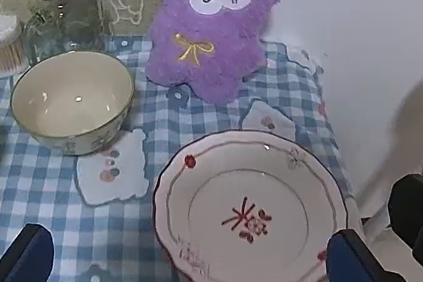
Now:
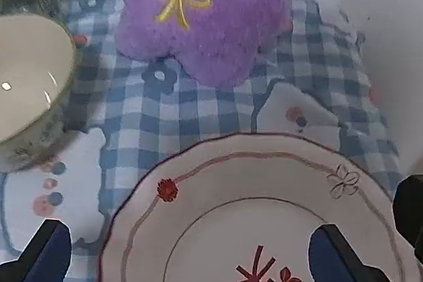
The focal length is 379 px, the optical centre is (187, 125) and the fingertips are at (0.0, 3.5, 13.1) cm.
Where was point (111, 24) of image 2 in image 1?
[140, 59]
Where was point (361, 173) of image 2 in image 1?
[308, 154]
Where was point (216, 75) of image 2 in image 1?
[216, 96]
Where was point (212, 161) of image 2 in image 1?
[215, 146]
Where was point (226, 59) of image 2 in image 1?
[222, 86]
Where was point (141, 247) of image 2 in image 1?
[176, 193]
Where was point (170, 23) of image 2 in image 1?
[187, 62]
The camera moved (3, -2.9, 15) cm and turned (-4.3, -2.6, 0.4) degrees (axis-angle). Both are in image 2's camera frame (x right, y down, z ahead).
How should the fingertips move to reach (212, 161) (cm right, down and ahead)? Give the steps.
In image 1: (215, 146)
Lens distortion: small
Without the rotation = (215, 146) rotated by (4.3, 2.6, -0.4) degrees = (232, 117)
Disparity in y = 117 − 161 = -44 px
Pixels from centre = 117 − 125 = -8 px
Depth = (focal length × move down − pixels from centre × move ahead) ÷ disparity = (379 × (-2.9) − (-8) × 15) ÷ (-44) = (-1099.1 − (-120)) ÷ (-44) = -979.1 ÷ (-44) = 22.3 cm
Right of the camera = (x − centre x) × depth ÷ focal length = (212 − 187) × 22.3 ÷ 379 = 1.5 cm
Down from the camera = (y − centre y) × depth ÷ focal length = (161 − 125) × 22.3 ÷ 379 = 2.1 cm
From the fingertips = (right, down, depth) − fingertips = (1.5, 2.1, 22.3) − (0.0, 3.5, 13.1) = (1.5, -1.4, 9.2) cm
If I closed now, would that point be between the fingertips? no
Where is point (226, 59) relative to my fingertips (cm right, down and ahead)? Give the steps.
In image 1: (222, 86)
Lens distortion: too large to triangulate
Depth ≈ 27.6 cm
Right of the camera = (x − centre x) × depth ÷ focal length = (226 − 187) × 27.6 ÷ 379 = 2.8 cm
Down from the camera = (y − centre y) × depth ÷ focal length = (59 − 125) × 27.6 ÷ 379 = -4.8 cm
From the fingertips = (right, down, depth) − fingertips = (2.8, -4.8, 27.6) − (0.0, 3.5, 13.1) = (2.8, -8.3, 14.5) cm
If I closed now, would that point be between the fingertips? no
